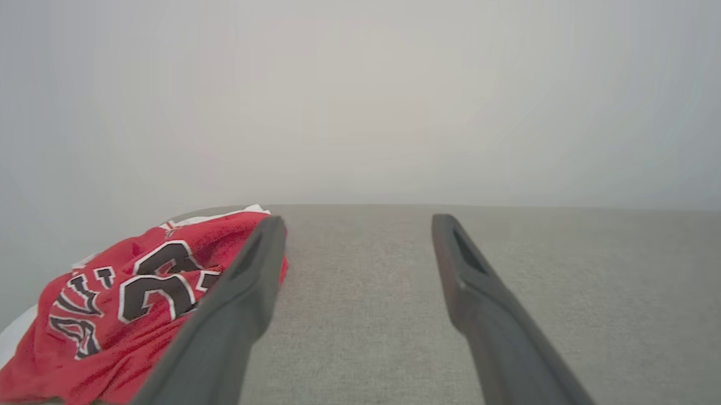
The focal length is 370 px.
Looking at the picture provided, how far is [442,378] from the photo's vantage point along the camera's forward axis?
0.27m

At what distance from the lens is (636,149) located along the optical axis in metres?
0.64

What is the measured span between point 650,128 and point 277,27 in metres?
0.66

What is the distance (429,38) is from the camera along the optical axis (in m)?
0.55

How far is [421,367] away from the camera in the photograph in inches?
10.74

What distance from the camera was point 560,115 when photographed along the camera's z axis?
610 mm

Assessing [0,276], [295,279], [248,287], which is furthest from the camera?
[0,276]

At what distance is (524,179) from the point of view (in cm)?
66.7

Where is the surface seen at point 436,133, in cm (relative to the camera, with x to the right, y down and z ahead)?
(13.1, -12.0, 62.8)

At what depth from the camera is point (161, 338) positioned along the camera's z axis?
27.4cm

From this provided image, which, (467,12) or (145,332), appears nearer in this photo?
(145,332)

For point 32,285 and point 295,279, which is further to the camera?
point 32,285

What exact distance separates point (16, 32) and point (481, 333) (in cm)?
80.3

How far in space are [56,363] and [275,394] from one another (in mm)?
158

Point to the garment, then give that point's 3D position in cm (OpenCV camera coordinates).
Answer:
(117, 311), at (-16.6, 7.5, 25.8)

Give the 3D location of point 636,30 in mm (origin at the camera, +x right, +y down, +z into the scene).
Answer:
(436, -271, 541)

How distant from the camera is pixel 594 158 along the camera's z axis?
2.119ft

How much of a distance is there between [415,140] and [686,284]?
16.08 inches
